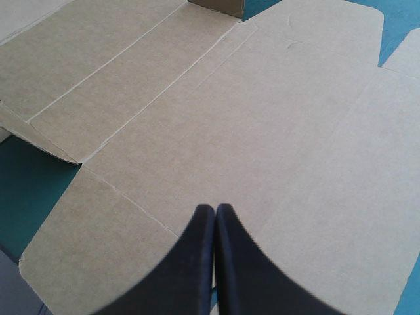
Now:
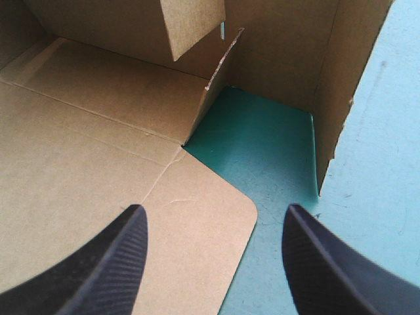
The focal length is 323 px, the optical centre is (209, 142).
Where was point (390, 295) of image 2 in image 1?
on the gripper
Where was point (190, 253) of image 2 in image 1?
hidden
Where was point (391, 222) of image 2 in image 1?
out of view
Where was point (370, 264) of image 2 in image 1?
on the gripper
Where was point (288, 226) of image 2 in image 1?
on the gripper
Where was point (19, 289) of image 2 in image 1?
on the gripper
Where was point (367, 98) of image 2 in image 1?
out of view
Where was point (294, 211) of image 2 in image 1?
on the gripper
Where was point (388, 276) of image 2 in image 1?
on the gripper
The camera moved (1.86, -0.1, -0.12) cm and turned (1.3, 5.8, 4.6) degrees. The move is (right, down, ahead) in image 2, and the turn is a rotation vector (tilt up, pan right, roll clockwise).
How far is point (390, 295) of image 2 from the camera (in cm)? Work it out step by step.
Same point in image 1: it moves with the camera, so can't triangulate
Depth ≈ 6.6 cm
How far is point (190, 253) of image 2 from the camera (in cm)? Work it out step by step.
Same point in image 1: hidden, so can't triangulate
Depth ≈ 26.0 cm
